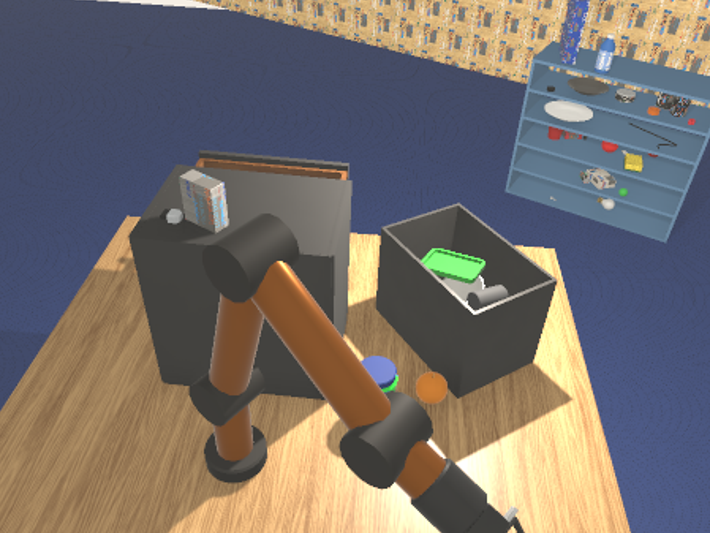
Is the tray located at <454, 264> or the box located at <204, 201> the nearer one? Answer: The box.
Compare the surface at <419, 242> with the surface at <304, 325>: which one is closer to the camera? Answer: The surface at <304, 325>.
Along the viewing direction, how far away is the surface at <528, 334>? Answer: 49.1 in.
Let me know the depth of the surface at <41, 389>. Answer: 48.4 in.
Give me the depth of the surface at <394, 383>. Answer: 44.9 in.
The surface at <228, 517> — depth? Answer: 40.6 in.
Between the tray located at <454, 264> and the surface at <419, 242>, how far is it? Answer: 4.3 in.
